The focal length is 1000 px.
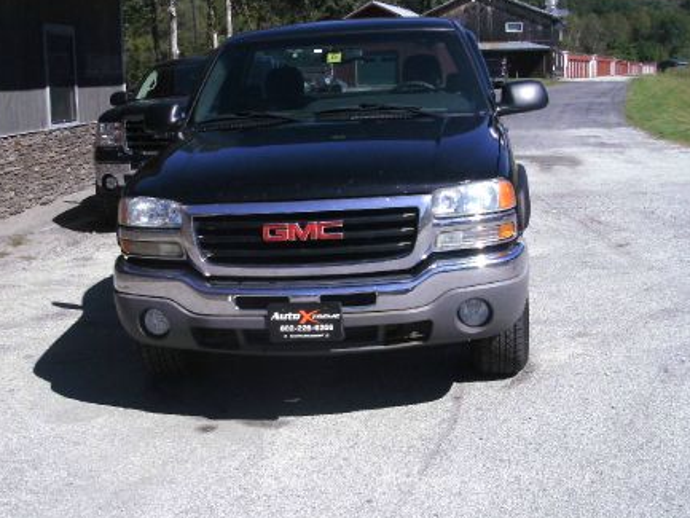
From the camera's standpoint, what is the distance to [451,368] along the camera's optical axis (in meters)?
5.68

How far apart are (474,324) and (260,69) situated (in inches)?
93.1

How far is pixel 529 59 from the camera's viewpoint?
7909 centimetres

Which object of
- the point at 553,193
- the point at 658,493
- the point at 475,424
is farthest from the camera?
the point at 553,193

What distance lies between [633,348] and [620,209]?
225 inches

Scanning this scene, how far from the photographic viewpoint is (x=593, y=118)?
27.7 metres

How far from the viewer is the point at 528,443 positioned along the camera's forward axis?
4609 mm

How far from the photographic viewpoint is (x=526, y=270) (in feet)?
16.1

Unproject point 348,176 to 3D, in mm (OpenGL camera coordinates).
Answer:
(14, 385, -4643)

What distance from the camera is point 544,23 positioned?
75996mm

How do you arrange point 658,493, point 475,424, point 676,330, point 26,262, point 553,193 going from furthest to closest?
point 553,193 → point 26,262 → point 676,330 → point 475,424 → point 658,493

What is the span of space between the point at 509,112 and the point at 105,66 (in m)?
11.6

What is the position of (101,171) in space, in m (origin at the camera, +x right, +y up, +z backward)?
(-2.68, 0.96, -10.86)

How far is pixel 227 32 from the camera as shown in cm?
4870

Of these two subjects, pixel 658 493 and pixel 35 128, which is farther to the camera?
pixel 35 128

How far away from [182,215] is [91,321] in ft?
8.79

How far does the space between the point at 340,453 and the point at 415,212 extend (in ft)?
3.75

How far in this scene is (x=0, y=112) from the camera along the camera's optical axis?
1226 centimetres

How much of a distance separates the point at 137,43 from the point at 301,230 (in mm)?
45458

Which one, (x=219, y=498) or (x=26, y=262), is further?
(x=26, y=262)

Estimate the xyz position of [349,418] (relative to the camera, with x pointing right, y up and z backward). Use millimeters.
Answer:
(22, -791, -5001)

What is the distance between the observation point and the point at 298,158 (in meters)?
4.89
